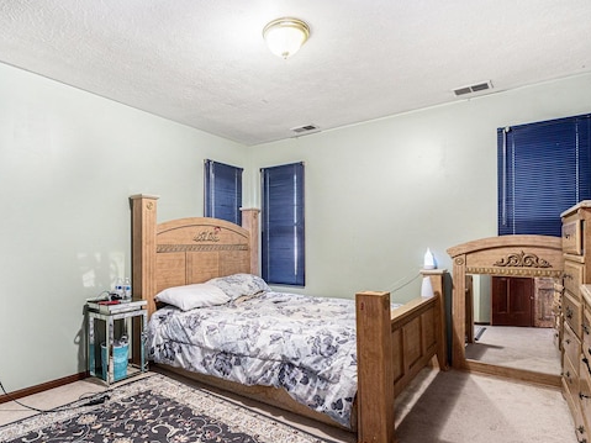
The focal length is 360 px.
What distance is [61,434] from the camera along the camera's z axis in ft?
6.71

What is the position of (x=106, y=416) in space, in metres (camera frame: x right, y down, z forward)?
(-1.28, 1.32, 2.29)

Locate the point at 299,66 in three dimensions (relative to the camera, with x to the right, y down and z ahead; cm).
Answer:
(2, -119, 281)

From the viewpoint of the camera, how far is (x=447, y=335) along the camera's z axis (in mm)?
3399

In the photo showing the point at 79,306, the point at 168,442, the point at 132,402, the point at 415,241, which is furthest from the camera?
the point at 415,241

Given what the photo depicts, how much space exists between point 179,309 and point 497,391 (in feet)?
8.78

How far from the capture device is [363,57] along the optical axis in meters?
2.72

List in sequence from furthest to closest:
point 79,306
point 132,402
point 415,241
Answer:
point 415,241 → point 79,306 → point 132,402

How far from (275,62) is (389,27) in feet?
2.73

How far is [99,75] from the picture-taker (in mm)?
2857

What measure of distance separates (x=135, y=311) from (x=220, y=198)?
72.7 inches

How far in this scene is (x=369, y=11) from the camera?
219cm

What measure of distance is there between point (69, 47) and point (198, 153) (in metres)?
1.88

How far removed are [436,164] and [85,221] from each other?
11.1 feet

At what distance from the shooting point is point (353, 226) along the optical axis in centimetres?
418

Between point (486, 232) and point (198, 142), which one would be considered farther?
point (198, 142)

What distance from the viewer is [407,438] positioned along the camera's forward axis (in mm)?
2135

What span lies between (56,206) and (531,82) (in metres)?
4.19

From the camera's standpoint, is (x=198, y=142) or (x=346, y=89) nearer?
(x=346, y=89)

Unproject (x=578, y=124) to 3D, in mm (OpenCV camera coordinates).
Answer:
(2308, -795, 3152)

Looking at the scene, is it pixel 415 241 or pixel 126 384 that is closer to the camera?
pixel 126 384

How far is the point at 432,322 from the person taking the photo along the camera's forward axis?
3.19 m

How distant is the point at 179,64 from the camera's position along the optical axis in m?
2.72
